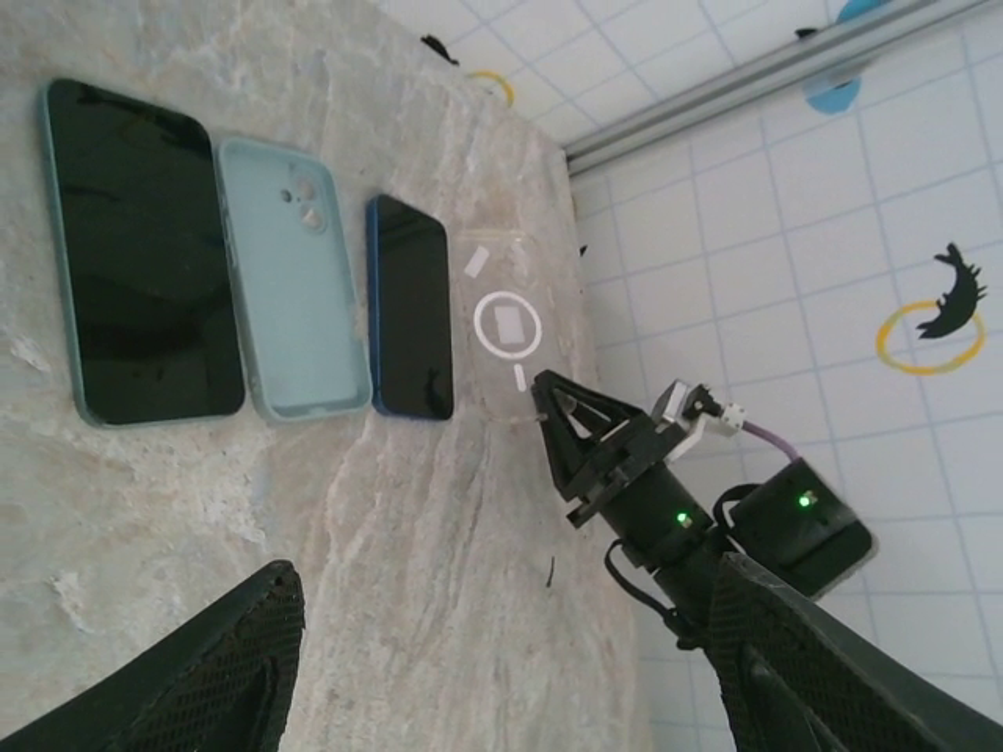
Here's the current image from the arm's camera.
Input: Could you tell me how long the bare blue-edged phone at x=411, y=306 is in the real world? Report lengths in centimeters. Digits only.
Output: 14.6
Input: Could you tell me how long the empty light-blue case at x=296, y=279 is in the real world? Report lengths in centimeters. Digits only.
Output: 15.3
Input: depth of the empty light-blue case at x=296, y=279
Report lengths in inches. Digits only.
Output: 13.4
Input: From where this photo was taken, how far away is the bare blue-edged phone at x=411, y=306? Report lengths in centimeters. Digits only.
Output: 40.5
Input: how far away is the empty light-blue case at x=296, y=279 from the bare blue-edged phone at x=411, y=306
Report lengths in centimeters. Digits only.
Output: 8.4
